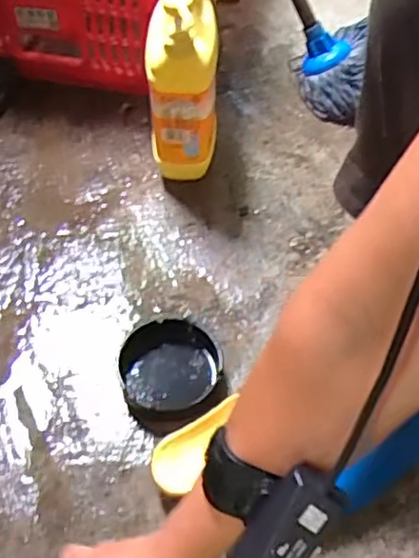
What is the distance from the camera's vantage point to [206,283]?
0.715 m

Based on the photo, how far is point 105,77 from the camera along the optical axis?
88.9 centimetres

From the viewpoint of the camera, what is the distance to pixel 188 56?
2.114 ft

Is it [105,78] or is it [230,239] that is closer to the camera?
[230,239]

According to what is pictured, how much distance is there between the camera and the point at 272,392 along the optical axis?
0.327 metres

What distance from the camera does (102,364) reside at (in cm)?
64.7

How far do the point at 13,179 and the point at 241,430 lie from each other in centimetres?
56.6

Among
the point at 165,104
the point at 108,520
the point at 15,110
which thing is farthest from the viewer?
the point at 15,110

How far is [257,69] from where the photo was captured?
3.215 feet

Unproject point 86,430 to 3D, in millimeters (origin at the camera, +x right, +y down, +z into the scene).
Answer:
(-116, 142, 605)

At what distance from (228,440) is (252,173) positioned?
1.713ft

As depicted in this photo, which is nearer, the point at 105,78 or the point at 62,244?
the point at 62,244

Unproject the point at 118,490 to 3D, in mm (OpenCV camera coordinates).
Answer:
(-81, 188, 574)

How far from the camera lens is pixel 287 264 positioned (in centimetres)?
73.0

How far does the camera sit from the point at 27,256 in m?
0.725

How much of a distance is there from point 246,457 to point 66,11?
707 millimetres

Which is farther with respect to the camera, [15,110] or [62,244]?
[15,110]

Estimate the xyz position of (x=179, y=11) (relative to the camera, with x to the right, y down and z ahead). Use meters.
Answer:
(-0.029, -0.258, 0.587)

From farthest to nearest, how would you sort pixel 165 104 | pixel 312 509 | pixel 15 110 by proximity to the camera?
pixel 15 110 > pixel 165 104 > pixel 312 509

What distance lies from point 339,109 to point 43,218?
44.4cm

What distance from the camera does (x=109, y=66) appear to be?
0.877m

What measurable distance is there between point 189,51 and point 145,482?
427 millimetres

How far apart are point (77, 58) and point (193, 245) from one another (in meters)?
0.360
